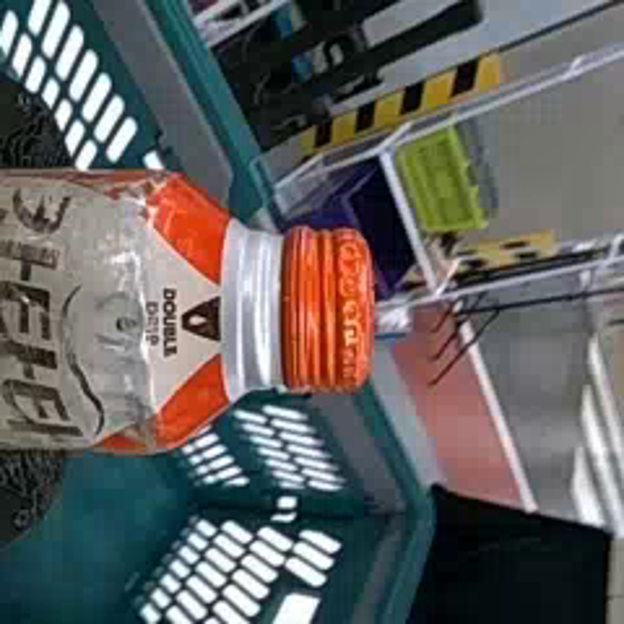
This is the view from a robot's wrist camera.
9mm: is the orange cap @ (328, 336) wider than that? yes
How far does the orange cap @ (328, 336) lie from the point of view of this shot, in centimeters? The camera is 12.5cm from the orange cap @ (328, 336).
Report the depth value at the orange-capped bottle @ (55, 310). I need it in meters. Its depth is about 0.116m.
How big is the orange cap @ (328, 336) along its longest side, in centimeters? About 3.7cm, I think.
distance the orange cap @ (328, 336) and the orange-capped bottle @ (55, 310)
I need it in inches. roughly 2.3in
